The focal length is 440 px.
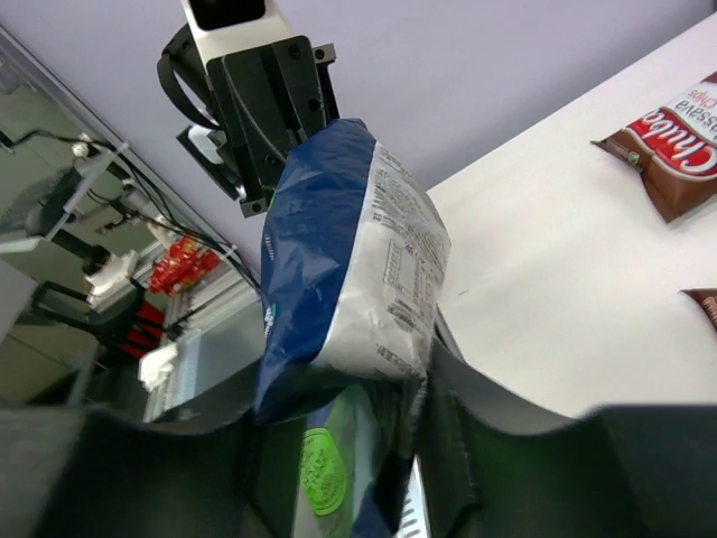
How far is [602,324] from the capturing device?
0.50 metres

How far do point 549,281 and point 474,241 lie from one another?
0.499 feet

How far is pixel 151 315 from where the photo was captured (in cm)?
197.9

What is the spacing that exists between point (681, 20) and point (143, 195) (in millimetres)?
1022

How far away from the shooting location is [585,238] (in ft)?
1.94

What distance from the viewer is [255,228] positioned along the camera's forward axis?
2.871 feet

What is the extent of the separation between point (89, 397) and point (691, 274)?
297.4 cm

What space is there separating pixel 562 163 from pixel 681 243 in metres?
0.25

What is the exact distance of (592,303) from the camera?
525 mm

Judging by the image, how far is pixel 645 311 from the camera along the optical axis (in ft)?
1.59

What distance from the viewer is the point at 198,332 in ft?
3.16

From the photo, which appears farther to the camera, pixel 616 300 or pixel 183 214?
pixel 183 214

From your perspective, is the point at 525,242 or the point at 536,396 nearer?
the point at 536,396

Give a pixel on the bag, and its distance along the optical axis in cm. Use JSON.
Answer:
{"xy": [347, 258], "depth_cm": 10.7}

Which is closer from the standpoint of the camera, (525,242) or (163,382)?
(525,242)

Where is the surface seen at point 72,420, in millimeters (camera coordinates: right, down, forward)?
(-23, 11, 34)

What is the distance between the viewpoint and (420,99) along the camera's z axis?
0.78 m

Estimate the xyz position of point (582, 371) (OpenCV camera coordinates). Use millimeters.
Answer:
(242, 108, 480)
